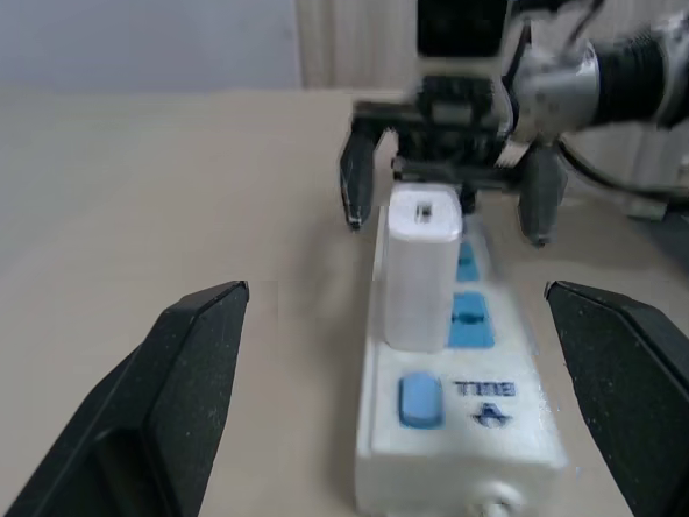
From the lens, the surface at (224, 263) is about 276 mm away.
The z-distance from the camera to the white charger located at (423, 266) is 148 mm.
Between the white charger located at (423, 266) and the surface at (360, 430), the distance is 56 mm.
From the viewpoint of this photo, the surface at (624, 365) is 74 mm away.
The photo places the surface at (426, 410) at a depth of 143 mm.
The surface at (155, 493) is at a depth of 65 mm.
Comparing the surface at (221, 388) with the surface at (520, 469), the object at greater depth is the surface at (520, 469).
